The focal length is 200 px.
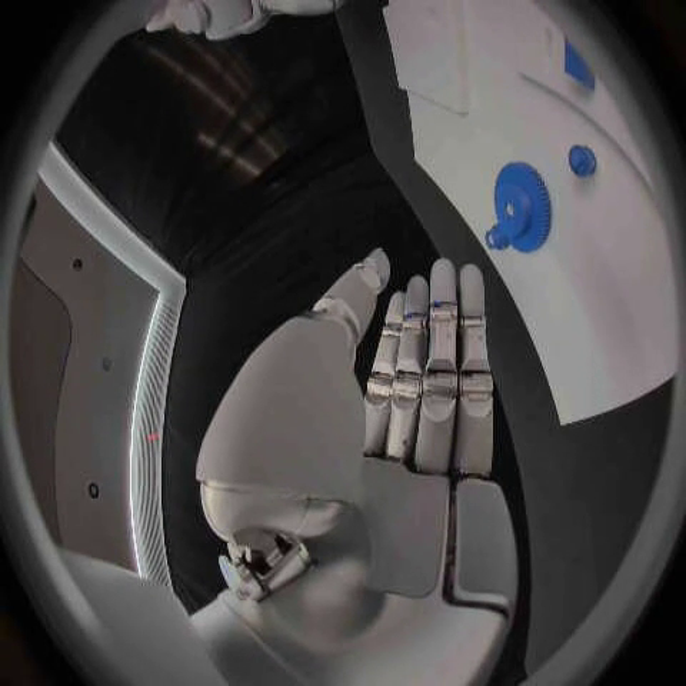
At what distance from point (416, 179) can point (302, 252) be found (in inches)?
31.28

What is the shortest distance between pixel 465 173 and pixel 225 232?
1.630 metres

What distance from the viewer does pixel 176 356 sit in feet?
3.989

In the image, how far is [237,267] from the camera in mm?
1160

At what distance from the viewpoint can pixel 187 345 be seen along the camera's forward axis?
1184mm

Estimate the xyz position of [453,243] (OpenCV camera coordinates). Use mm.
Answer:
(173, -131, 276)

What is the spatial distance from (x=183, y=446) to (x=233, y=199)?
1.389m

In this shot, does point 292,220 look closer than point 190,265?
Yes

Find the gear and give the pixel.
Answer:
[520,203]

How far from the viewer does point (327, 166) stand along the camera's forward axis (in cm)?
109.4

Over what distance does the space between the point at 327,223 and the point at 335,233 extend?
0.277ft

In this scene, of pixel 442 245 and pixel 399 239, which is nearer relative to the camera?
pixel 442 245

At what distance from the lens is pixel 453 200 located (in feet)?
0.722

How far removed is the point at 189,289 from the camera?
135.5 centimetres

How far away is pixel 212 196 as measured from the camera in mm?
1032

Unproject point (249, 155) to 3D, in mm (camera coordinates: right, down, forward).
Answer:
(-611, -949, 920)

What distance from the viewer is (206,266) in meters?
1.326

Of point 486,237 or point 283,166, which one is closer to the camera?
point 486,237
